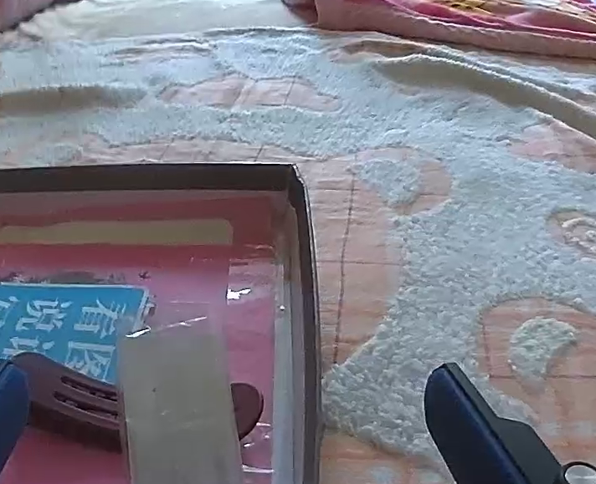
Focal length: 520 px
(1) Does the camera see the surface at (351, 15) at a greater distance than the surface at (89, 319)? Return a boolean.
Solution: True
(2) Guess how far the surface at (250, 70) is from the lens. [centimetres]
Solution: 54.0 centimeters.
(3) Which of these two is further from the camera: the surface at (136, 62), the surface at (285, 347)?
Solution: The surface at (136, 62).
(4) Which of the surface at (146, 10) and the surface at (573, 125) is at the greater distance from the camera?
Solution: The surface at (146, 10).
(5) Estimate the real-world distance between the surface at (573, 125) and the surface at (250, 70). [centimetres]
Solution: 34.7 centimeters.
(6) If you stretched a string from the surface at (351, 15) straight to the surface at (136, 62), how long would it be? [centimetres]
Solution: 29.8 centimeters.
